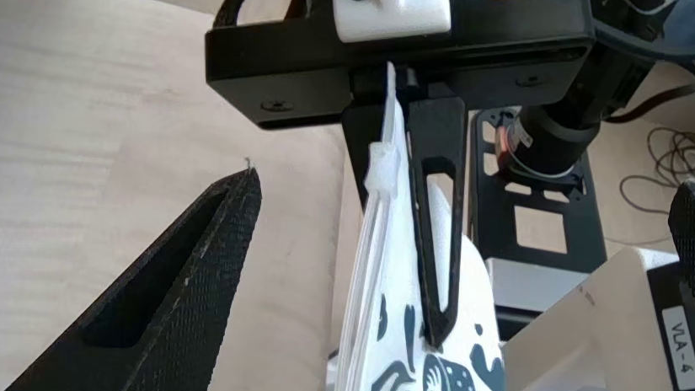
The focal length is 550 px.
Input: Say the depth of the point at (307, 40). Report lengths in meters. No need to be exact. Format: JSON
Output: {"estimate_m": 0.16}
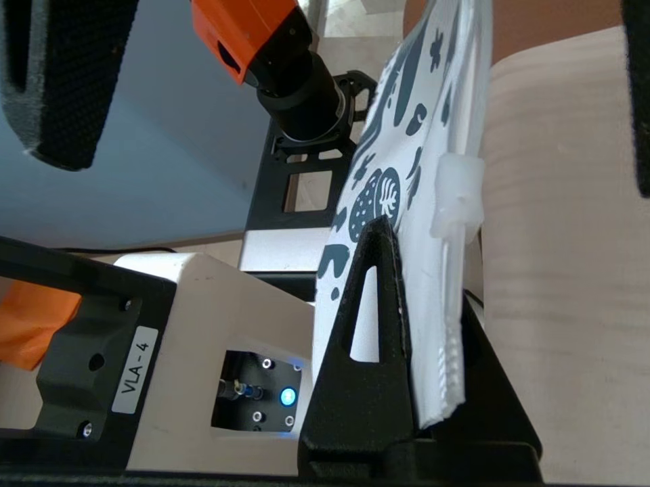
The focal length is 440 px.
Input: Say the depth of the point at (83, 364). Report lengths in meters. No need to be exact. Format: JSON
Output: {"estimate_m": 0.22}
